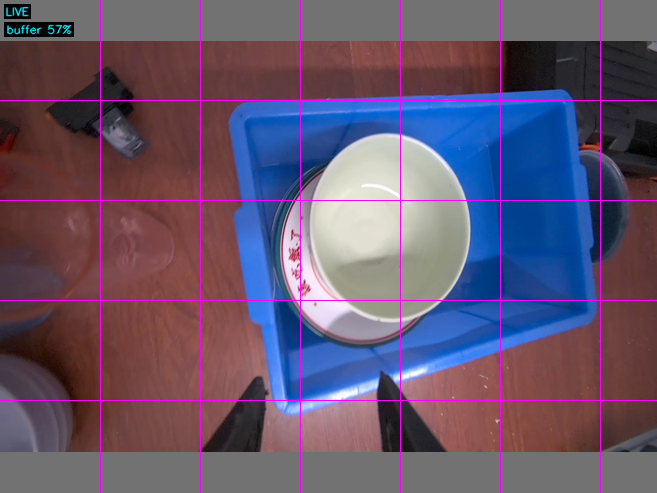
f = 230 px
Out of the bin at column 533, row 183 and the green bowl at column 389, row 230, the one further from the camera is the bin.
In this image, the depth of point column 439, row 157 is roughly 204mm.
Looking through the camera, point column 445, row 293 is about 201mm away.
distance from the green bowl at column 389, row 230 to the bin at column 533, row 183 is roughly 216mm
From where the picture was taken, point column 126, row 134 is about 241mm away.
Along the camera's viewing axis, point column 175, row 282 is 267mm out.
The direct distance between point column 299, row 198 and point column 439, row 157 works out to 135mm.
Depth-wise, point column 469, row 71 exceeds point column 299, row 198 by 106mm.
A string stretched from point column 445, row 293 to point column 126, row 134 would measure 349mm.
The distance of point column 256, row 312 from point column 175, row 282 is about 140mm.
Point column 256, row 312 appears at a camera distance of 190mm.
